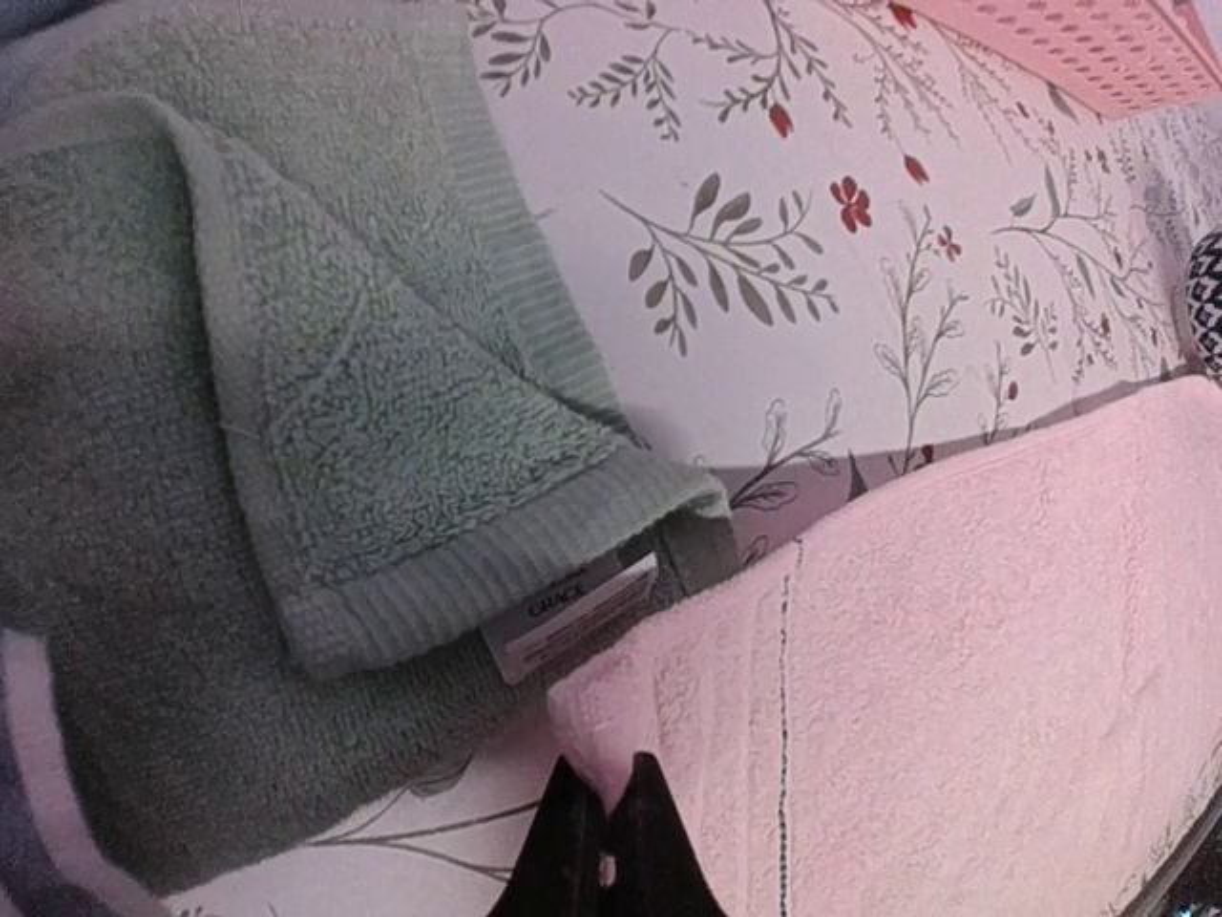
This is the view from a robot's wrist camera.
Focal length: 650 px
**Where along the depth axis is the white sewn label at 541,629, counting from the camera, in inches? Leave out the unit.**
3.9

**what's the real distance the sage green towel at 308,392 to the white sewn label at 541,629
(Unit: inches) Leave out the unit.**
2.0

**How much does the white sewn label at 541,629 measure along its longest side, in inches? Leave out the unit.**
1.2

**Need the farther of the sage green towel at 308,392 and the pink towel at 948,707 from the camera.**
pink towel

